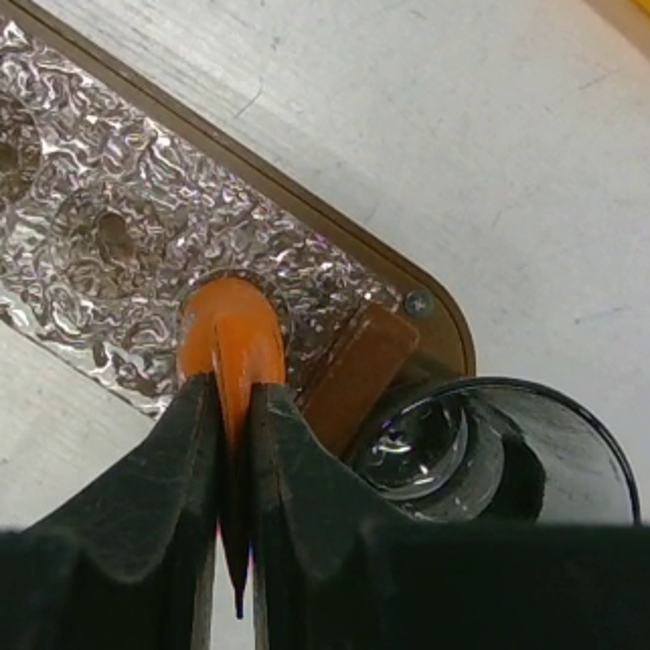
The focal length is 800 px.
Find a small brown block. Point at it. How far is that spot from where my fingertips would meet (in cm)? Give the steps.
Where the fingertips would meet: pixel (233, 399), depth ≈ 14.9 cm
Small brown block: pixel (361, 373), depth ≈ 23.3 cm
Forward = object depth − fingertip depth = 23.3 − 14.9 = 8.4 cm
Right of the fingertips ≈ 3.6 cm
Down from the fingertips ≈ 0.3 cm
Straight-line distance = √(forward² + right² + down²) = √(8.4² + 3.6² + 0.3²) = 9.1 cm
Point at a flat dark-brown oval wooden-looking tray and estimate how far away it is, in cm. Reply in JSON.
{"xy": [442, 347], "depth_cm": 31.2}
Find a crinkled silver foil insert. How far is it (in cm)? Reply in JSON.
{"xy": [41, 199], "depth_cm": 23.4}
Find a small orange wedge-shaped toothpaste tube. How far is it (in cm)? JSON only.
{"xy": [229, 331], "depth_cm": 16.0}
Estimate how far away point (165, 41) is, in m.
0.321
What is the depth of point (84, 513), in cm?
8.4
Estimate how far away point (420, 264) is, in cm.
33.8
